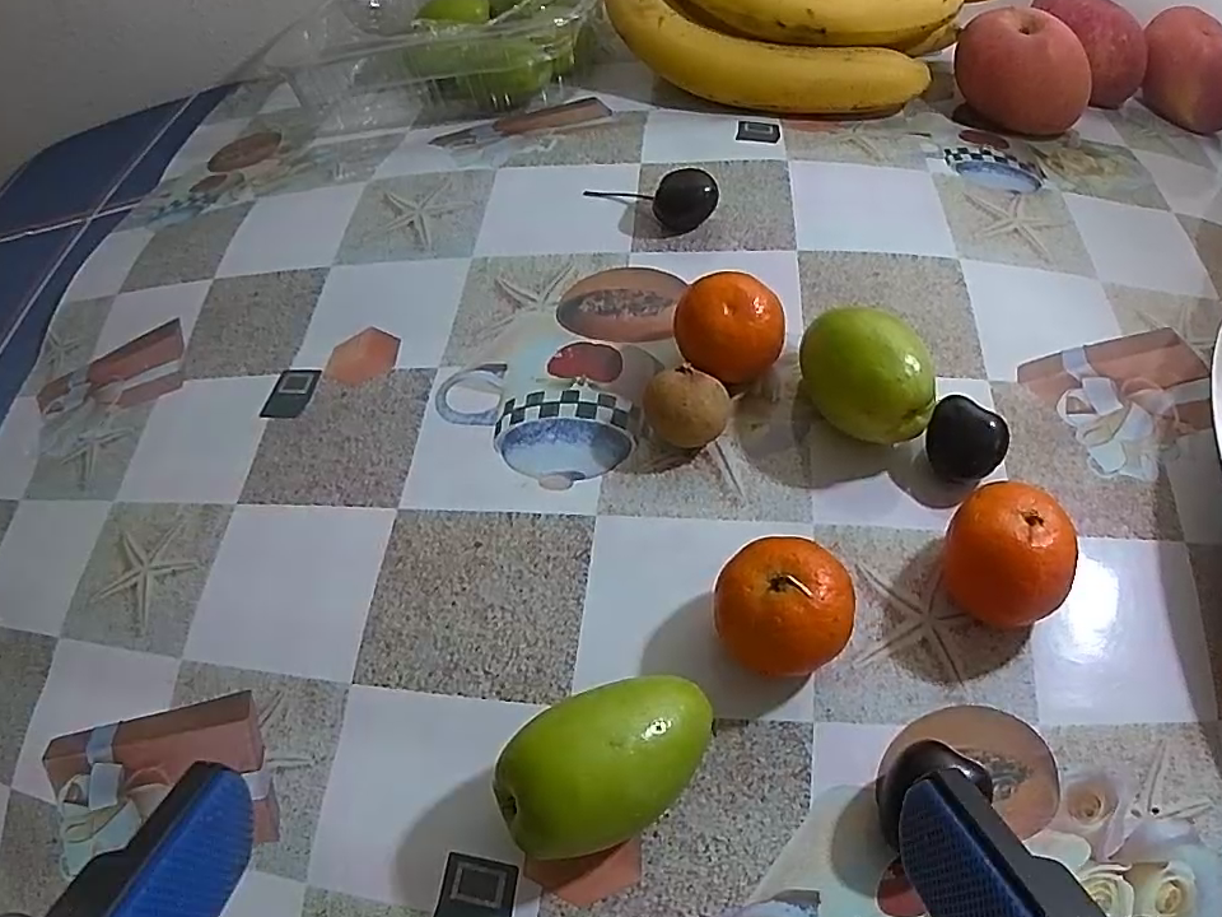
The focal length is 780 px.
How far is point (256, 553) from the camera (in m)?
0.25
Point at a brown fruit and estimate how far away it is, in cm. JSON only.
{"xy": [686, 404], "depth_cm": 22.6}
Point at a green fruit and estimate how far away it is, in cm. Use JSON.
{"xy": [595, 766], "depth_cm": 16.5}
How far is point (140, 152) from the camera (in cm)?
45.0
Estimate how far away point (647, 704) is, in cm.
17.5
